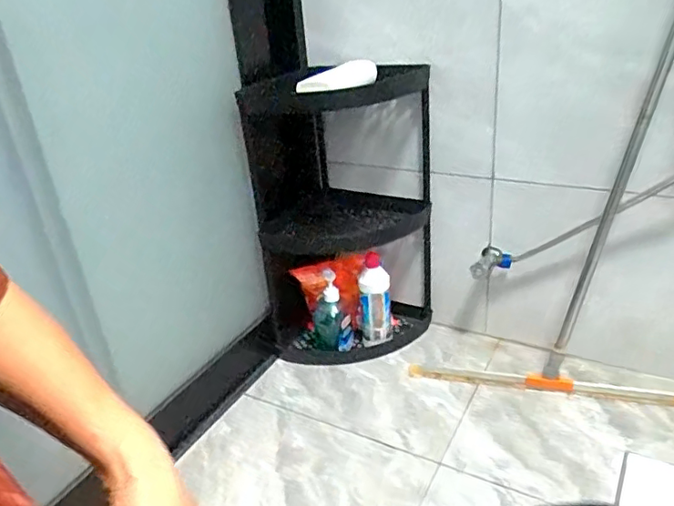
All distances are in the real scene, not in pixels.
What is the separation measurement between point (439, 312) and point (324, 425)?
0.38 meters

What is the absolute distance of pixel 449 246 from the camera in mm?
1163

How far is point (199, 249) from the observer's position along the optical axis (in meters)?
1.00

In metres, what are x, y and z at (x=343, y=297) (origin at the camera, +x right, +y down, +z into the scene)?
(0.015, 0.094, 1.193)

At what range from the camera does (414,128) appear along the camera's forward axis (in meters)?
1.05

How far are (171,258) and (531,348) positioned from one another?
0.73m

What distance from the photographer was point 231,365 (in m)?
1.15

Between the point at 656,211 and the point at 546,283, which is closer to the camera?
the point at 656,211

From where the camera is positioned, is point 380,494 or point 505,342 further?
point 505,342

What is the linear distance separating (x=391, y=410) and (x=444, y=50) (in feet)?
2.27

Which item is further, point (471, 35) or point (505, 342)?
point (505, 342)

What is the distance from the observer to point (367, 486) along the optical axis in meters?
0.88

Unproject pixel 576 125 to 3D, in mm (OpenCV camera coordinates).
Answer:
(538, -287, 1252)

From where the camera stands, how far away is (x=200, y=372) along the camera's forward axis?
3.355ft

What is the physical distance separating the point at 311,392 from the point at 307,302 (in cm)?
19.3

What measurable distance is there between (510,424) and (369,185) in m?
0.54

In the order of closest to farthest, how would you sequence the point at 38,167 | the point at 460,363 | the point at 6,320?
the point at 6,320 < the point at 38,167 < the point at 460,363

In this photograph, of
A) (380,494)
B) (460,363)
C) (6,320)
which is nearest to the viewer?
(6,320)

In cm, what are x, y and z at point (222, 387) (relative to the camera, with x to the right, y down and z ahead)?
(-22.8, 26.8, 111.3)

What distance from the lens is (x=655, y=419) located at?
940mm

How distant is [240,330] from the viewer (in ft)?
3.35

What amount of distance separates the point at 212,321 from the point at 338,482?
35.5 centimetres

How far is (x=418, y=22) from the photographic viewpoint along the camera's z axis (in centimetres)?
108.9
